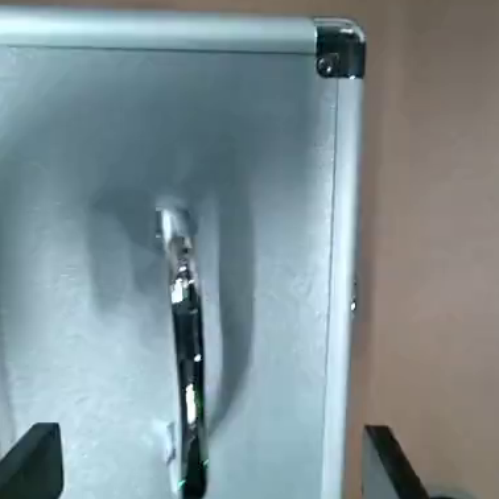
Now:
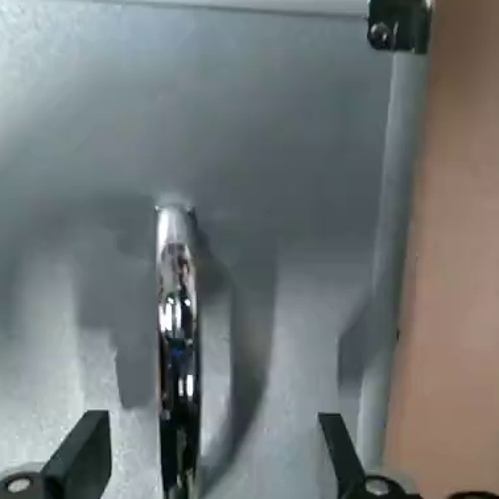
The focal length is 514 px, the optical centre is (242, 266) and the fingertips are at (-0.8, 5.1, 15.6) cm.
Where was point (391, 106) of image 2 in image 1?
[337, 120]
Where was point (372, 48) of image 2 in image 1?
[320, 76]
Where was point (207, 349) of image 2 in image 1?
[206, 316]
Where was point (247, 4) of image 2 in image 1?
[219, 47]
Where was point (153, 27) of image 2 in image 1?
[149, 67]
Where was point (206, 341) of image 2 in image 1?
[205, 309]
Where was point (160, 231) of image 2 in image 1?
[164, 226]
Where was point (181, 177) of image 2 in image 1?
[177, 182]
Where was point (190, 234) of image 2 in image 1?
[188, 228]
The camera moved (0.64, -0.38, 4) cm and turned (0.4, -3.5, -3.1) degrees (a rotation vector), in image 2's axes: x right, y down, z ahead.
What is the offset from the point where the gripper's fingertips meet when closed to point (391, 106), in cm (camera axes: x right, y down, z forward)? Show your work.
Same point in image 1: (337, 120)
Lens distortion: small, but there's too little parallax to triangulate reliably
Estimated depth ≈ 14.9 cm
Right of the camera = (x - centre x) · depth / focal length = (391 - 242) · 14.9 / 514 = 4.3 cm
Down from the camera = (y - centre y) · depth / focal length = (106 - 266) · 14.9 / 514 = -4.6 cm
Offset = (right, down, depth) - fingertips = (4.3, -4.6, 14.9) - (-0.8, 5.1, 15.6) = (5.1, -9.7, -0.7) cm
Between the fingers? no
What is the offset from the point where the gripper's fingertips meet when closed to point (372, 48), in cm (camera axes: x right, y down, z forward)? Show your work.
Same point in image 1: (320, 76)
Lens distortion: small
Corrected for the turn = (320, 76) rotated by (-0.4, 3.5, 3.1) degrees = (362, 83)
Shift in y = 83 - 48 = 35 px
Pixels from centre = 83 - 266 = -183 px
Depth = (focal length · move down - pixels from centre · move ahead) / shift = (514 · (-0.38) - (-183) · 4) / 35 = (-195.32 - (-732)) / 35 = 536.68 / 35 = 15.3 cm
Right of the camera = (x - centre x) · depth / focal length = (372 - 242) · 15.3 / 514 = 3.9 cm
Down from the camera = (y - centre y) · depth / focal length = (48 - 266) · 15.3 / 514 = -6.5 cm
Offset = (right, down, depth) - fingertips = (3.9, -6.5, 15.3) - (-0.8, 5.1, 15.6) = (4.7, -11.6, -0.3) cm
Between the fingers? no
